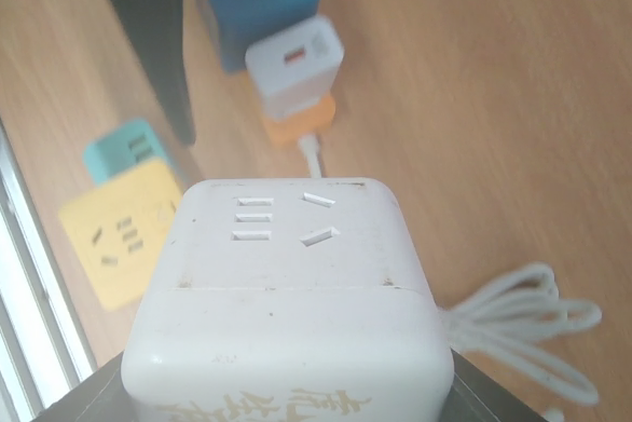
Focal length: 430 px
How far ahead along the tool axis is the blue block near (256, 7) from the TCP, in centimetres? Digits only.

17.1

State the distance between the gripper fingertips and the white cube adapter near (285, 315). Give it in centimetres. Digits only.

2.9

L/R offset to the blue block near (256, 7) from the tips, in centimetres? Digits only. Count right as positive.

-1.7

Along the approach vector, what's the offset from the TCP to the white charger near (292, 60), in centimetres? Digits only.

17.0

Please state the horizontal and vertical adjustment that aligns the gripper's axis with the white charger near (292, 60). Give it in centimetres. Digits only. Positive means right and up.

(0.3, 4.7)

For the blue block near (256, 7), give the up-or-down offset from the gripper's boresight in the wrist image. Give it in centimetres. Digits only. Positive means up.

7.3

